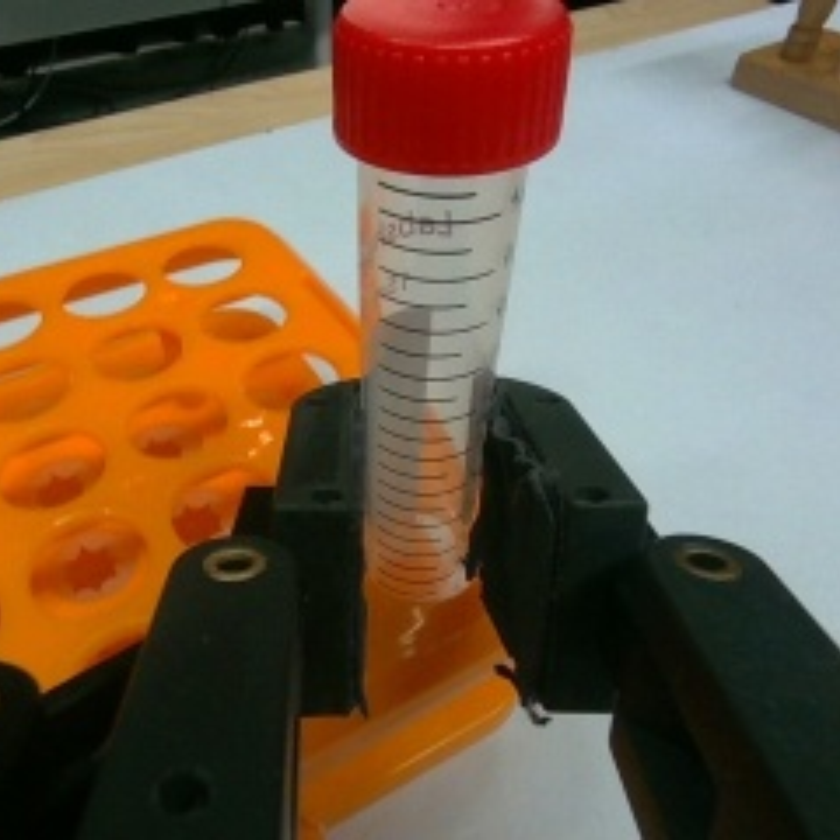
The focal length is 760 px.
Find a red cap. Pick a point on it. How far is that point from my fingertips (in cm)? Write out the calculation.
Where the fingertips would meet: at (418, 471), depth ≈ 11.4 cm
Red cap: at (449, 64), depth ≈ 5.6 cm
Ahead = object depth - fingertip depth = 5.6 - 11.4 = -5.8 cm
Right of the fingertips ≈ -0.2 cm
Down from the fingertips ≈ -3.4 cm
Total distance = √(ahead² + right² + down²) = √((-5.8)² + (-0.2)² + (-3.4)²) = 6.7 cm
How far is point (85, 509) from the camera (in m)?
0.122
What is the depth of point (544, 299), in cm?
24.1
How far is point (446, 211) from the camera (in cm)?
6.7
